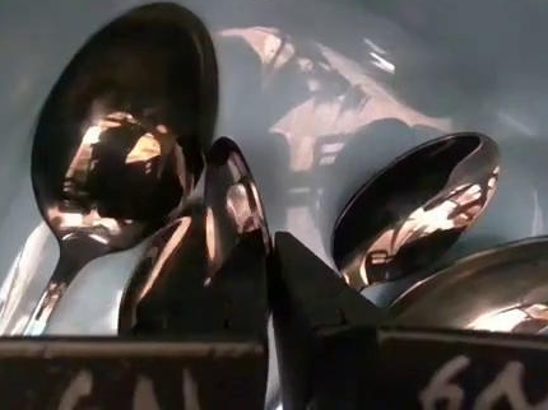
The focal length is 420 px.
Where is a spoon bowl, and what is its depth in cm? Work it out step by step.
Location: (409, 213)
Edges: (385, 168), (449, 248)
Apparent size = √((449 − 385)² + (248 − 168)²) = 102 px
Real size ≈ 2.8 cm
Depth = focal length × real size / apparent size = 420 × 2.8 / 102 = 11.5 cm
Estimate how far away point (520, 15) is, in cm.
11.6
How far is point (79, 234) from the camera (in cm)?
11.2
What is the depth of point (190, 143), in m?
0.110
